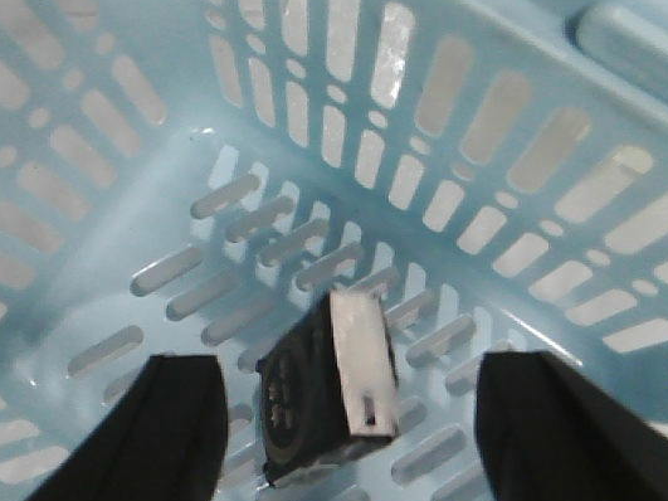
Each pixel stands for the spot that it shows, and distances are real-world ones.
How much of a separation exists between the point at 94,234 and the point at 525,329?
8.47 inches

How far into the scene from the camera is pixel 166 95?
0.287 meters

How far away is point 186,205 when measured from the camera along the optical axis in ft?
1.044

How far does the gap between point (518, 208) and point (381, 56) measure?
7.7 centimetres

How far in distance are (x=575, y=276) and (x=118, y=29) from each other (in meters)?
0.202

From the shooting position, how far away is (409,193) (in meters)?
0.275

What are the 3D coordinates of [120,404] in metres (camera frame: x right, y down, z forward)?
(-0.033, 0.024, 0.097)

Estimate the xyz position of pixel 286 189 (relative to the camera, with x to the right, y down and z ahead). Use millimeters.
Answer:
(-25, -32, 321)

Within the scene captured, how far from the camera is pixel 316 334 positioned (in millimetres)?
173

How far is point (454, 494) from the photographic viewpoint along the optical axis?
285 millimetres

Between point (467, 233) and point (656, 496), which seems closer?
point (656, 496)

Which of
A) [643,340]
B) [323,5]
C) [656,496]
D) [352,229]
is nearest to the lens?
[656,496]

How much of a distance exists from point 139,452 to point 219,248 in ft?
0.757

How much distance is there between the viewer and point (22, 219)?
0.829ft

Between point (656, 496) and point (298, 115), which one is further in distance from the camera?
point (298, 115)

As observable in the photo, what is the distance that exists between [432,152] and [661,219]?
81mm

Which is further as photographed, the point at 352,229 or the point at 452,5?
the point at 352,229

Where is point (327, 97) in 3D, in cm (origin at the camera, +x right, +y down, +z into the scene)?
(-0.3, -6.1, 24.5)

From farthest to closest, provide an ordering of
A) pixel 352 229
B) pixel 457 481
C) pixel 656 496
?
pixel 352 229 > pixel 457 481 > pixel 656 496

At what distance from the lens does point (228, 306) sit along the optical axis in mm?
305

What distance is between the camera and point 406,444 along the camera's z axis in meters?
0.291

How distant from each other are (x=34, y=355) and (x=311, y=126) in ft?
0.552

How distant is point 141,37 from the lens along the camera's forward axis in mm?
247
